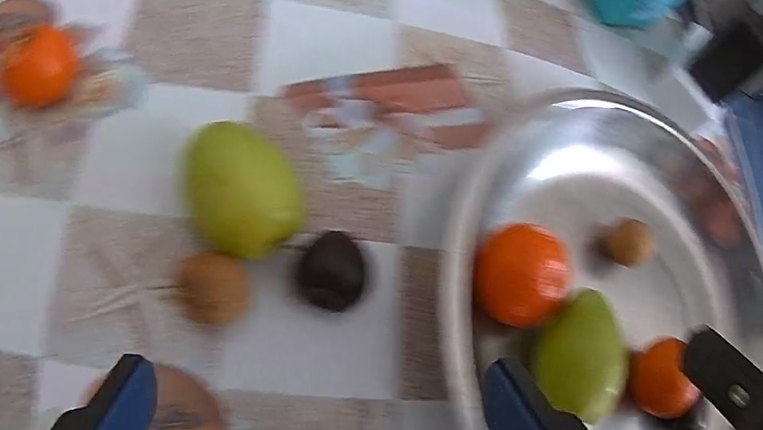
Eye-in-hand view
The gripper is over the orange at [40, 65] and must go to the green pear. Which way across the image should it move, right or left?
right
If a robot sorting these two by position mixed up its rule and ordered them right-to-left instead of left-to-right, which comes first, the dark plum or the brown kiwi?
the dark plum
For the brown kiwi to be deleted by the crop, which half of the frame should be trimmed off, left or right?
left
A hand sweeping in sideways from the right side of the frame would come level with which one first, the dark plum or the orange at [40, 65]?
the dark plum
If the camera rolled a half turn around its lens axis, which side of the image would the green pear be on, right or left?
right
